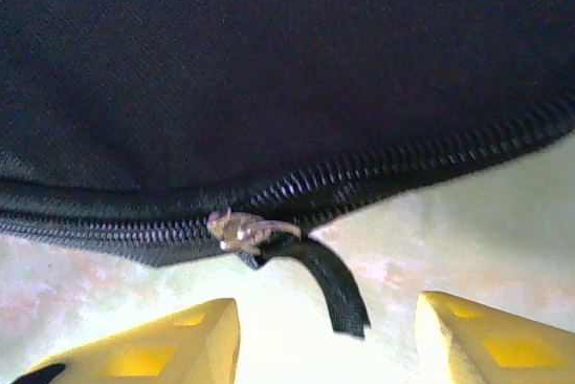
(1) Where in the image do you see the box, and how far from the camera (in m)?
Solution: I can't tell, because I don't see any box.
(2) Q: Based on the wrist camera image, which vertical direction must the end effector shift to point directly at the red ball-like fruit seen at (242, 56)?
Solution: I can't see the red ball-like fruit here.
